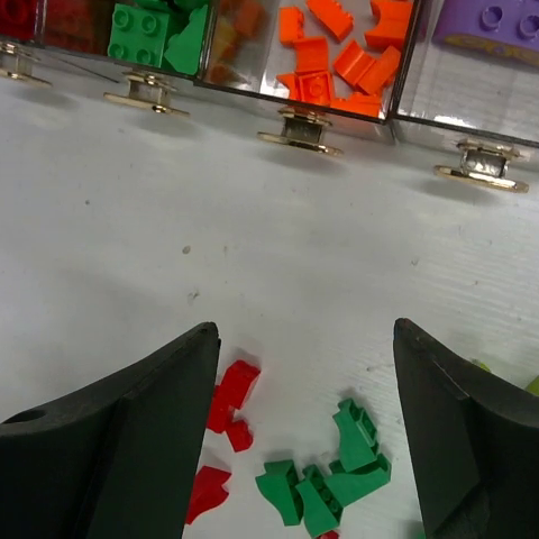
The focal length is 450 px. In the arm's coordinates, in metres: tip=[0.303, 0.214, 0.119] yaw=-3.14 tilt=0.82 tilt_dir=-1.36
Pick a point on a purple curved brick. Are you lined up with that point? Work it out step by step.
Purple curved brick: at (537, 33)
Spot straight below the gripper: (349, 294)
Error right in the picture ≈ 0.085 m
Error up in the picture ≈ 0.115 m
Picture right, in the arm's axes = (cos(yaw), sin(yaw)) = (cos(-3.14), sin(-3.14)) = (-1.000, -0.002)
Picture up, in the arm's axes = (-sin(yaw), cos(yaw)) = (0.002, -1.000)
Move = error right * picture right + error up * picture up = 0.085 * (-1.000, -0.002) + 0.115 * (0.002, -1.000) = (-0.085, -0.115) m
Target = tip + move = (0.303, 0.214) + (-0.085, -0.115) = (0.218, 0.099) m
Length of the move = sqrt((-0.085)^2 + (-0.115)^2) = 0.143 m
Lined up (within 0.02 m)? 0.143 >= 0.02, so no
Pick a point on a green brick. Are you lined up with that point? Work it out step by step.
Green brick: at (143, 33)
Spot straight below the gripper: (349, 294)
Error right in the picture ≈ -0.099 m
Error up in the picture ≈ 0.135 m
Picture right, in the arm's axes = (cos(yaw), sin(yaw)) = (cos(-3.14), sin(-3.14)) = (-1.000, -0.002)
Picture up, in the arm's axes = (-sin(yaw), cos(yaw)) = (0.002, -1.000)
Move = error right * picture right + error up * picture up = -0.099 * (-1.000, -0.002) + 0.135 * (0.002, -1.000) = (0.099, -0.135) m
Target = tip + move = (0.303, 0.214) + (0.099, -0.135) = (0.402, 0.079) m
Length of the move = sqrt(0.099^2 + (-0.135)^2) = 0.167 m
Lined up (within 0.02 m)? 0.167 >= 0.02, so no
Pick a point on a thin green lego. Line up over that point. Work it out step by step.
Thin green lego: at (277, 483)
Spot straight below the gripper: (349, 294)
Error right in the picture ≈ -0.040 m
Error up in the picture ≈ -0.107 m
Picture right, in the arm's axes = (cos(yaw), sin(yaw)) = (cos(-3.14), sin(-3.14)) = (-1.000, -0.002)
Picture up, in the arm's axes = (-sin(yaw), cos(yaw)) = (0.002, -1.000)
Move = error right * picture right + error up * picture up = -0.040 * (-1.000, -0.002) + (-0.107) * (0.002, -1.000) = (0.040, 0.107) m
Target = tip + move = (0.303, 0.214) + (0.040, 0.107) = (0.343, 0.321) m
Length of the move = sqrt(0.040^2 + 0.107^2) = 0.114 m
Lined up before the move (within 0.02 m)? 0.114 >= 0.02, so no
